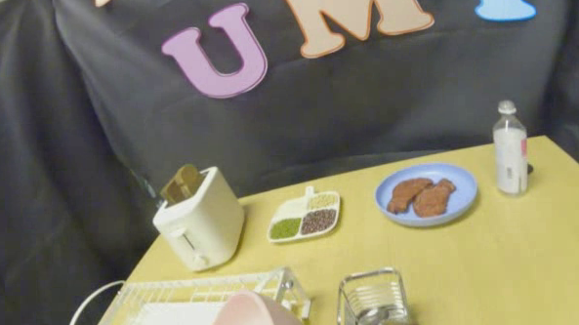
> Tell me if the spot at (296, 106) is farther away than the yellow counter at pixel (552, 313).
yes
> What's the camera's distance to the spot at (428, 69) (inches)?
29.5 in
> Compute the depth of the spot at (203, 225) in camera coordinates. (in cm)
62.0 cm
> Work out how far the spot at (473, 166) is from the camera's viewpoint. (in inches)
25.7 in
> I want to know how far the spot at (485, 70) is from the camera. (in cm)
68.4 cm
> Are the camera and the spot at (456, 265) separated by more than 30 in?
no
